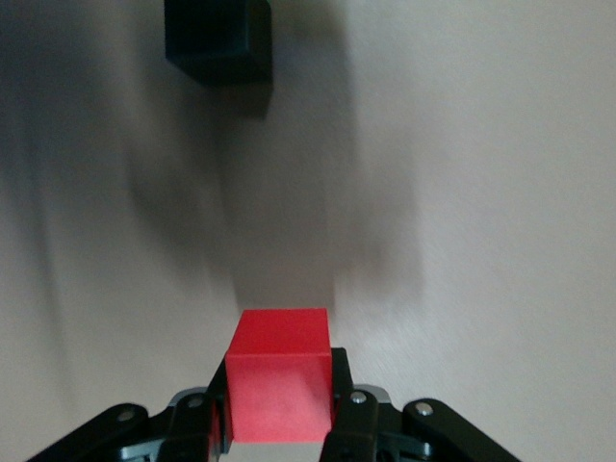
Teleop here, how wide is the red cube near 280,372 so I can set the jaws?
Approx. 3.4 cm.
